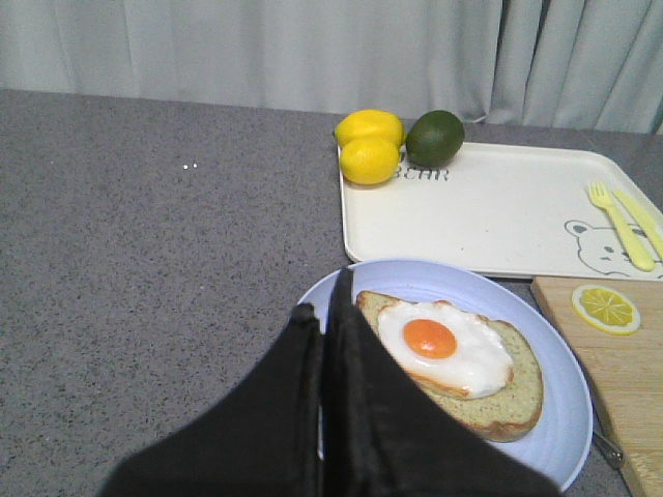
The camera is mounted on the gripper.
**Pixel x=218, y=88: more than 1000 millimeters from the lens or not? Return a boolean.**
false

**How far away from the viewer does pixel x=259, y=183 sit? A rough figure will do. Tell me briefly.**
Depth: 595 millimeters.

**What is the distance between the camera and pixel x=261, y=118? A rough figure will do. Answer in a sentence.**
The camera is 729 millimeters from pixel x=261, y=118.

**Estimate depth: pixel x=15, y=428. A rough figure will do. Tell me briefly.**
Maybe 339 millimeters.

